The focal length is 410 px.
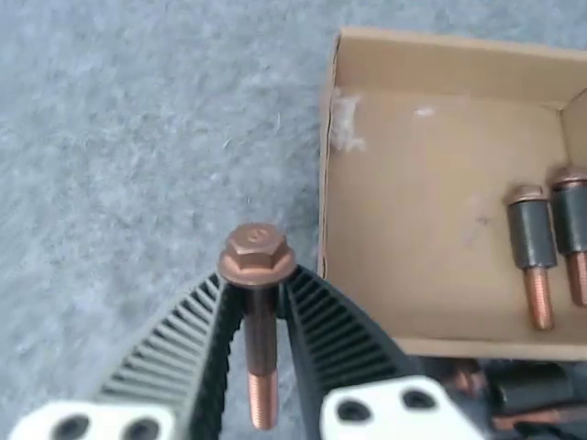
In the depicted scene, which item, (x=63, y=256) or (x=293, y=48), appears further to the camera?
(x=293, y=48)

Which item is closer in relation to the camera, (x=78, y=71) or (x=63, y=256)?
(x=63, y=256)

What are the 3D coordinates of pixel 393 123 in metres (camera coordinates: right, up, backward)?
(0.060, 0.057, -0.244)

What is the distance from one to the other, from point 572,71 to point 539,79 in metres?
0.016

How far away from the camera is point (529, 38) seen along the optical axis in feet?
0.904

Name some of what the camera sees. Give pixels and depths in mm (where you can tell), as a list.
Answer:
- bolt (256, 252): 106 mm
- cardboard box (328, 164)

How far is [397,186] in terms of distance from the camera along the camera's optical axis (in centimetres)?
23.2

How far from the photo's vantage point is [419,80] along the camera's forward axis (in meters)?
0.246

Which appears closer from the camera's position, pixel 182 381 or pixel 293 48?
pixel 182 381

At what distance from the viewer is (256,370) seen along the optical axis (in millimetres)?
132

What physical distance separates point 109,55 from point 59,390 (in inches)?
7.58

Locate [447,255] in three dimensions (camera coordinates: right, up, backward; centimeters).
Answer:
(8.3, -1.9, -22.1)

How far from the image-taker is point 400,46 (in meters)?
0.222

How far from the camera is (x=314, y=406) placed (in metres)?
0.078

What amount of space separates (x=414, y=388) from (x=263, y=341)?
58 mm

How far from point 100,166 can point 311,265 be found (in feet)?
0.416

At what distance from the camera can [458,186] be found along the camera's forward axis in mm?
235

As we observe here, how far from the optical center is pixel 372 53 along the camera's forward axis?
0.737ft
